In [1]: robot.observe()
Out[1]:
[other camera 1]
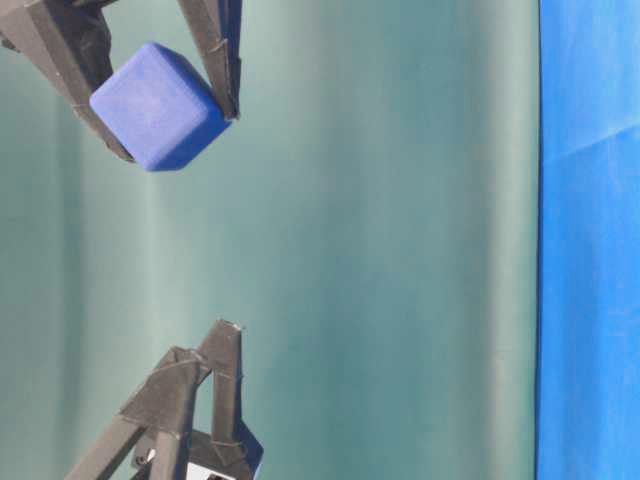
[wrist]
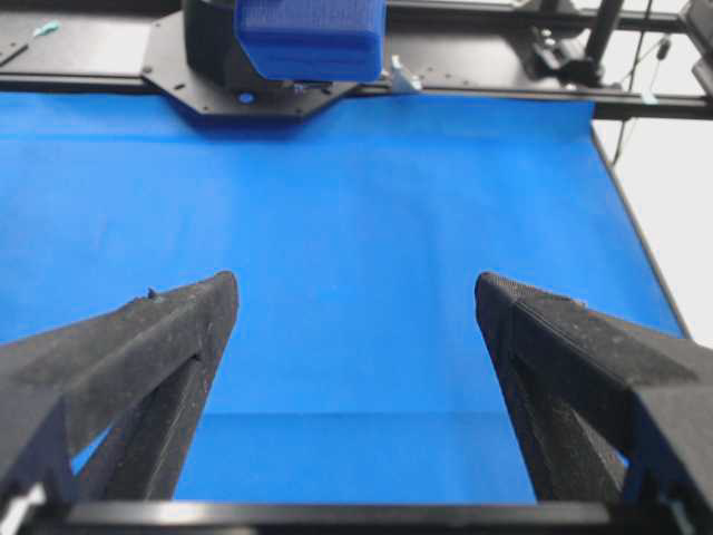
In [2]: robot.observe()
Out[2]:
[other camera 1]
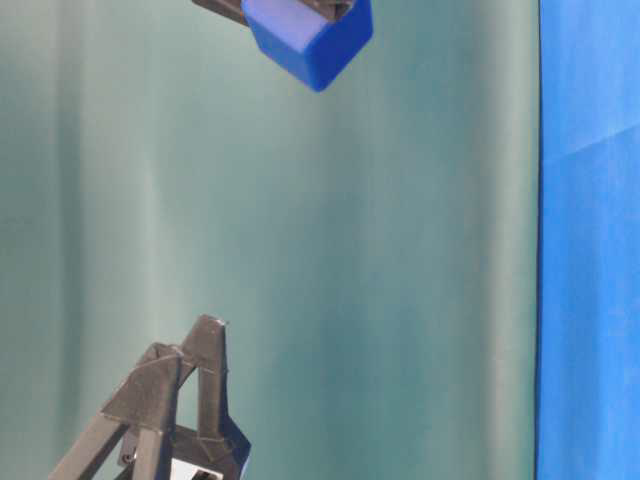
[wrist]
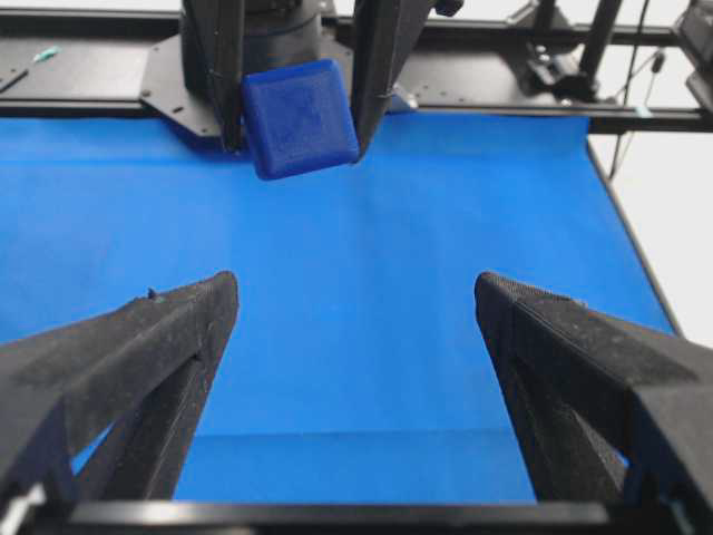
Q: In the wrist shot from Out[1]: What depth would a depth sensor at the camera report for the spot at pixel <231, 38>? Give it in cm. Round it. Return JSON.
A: {"estimate_cm": 58}
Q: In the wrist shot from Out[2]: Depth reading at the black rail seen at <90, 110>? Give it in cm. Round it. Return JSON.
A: {"estimate_cm": 63}
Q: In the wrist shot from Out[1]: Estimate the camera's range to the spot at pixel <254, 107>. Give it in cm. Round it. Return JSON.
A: {"estimate_cm": 60}
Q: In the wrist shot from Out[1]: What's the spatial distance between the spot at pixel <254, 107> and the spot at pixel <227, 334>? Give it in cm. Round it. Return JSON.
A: {"estimate_cm": 47}
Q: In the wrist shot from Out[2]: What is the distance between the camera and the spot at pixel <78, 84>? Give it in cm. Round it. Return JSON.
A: {"estimate_cm": 68}
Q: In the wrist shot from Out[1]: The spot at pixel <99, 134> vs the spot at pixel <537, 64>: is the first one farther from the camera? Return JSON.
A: {"estimate": false}
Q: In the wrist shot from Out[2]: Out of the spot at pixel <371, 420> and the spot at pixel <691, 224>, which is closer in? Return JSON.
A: {"estimate": "spot at pixel <371, 420>"}
